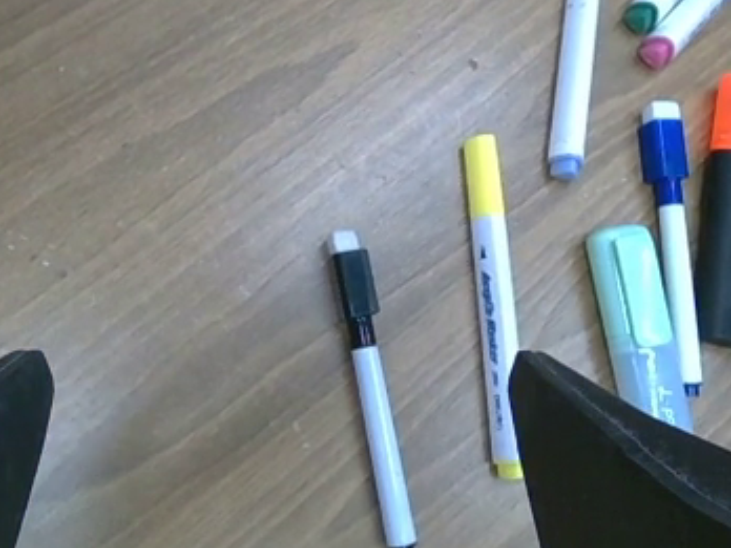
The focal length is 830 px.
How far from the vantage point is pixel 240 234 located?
28.7 cm

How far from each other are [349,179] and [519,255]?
69 millimetres

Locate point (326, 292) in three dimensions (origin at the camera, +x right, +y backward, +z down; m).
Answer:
(-0.014, -0.289, 0.007)

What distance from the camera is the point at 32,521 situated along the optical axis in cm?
25.6

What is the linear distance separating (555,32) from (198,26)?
139 mm

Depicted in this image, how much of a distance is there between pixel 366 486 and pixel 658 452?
193 millimetres

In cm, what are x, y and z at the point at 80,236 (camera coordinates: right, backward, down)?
(-9.7, -27.4, -1.3)

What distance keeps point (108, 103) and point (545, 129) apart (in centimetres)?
16.3

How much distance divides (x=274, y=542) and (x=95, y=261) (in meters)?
0.112

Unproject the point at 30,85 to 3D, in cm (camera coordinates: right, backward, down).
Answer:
(-11.7, -27.9, -6.6)

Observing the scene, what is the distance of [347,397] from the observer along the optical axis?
28.5 centimetres

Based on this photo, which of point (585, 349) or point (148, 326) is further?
point (585, 349)

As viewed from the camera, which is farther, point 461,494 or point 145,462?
point 461,494

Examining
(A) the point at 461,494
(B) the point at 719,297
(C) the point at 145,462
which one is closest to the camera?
(C) the point at 145,462

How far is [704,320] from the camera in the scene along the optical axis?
31.0cm

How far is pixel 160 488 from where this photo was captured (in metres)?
0.266

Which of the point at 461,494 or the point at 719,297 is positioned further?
the point at 719,297

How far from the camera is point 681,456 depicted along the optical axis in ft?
0.316

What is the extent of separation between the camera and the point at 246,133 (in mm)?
293

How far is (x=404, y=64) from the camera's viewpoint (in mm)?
311

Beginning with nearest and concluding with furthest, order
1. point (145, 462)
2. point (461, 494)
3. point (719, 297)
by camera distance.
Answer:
1. point (145, 462)
2. point (461, 494)
3. point (719, 297)

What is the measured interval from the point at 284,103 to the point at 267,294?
0.071m

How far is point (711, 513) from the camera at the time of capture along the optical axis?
8.0cm
